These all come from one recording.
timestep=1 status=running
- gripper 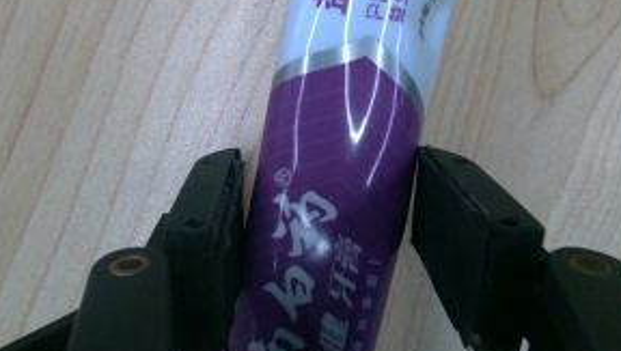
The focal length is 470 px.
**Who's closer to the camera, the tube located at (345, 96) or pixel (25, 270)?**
The tube located at (345, 96) is nearer the lens.

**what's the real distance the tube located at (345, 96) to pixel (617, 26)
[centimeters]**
Roughly 8.3 centimeters in a straight line.

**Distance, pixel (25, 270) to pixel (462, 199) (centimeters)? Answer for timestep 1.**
Just about 10.1 centimeters.

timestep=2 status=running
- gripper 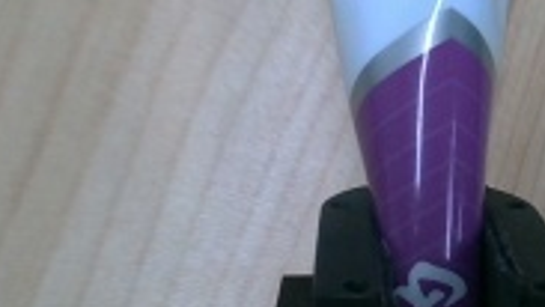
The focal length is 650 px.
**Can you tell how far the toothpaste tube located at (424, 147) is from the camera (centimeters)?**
The depth is 8.9 centimeters.

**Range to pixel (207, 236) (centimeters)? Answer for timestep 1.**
The camera is 6.8 centimeters from pixel (207, 236).

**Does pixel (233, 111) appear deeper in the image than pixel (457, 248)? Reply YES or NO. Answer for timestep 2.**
YES

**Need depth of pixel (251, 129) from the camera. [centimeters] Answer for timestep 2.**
I'd estimate 13.2 centimeters.

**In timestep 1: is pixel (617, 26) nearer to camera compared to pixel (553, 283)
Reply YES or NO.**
NO

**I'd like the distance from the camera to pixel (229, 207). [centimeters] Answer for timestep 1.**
Its depth is about 8.1 centimeters.

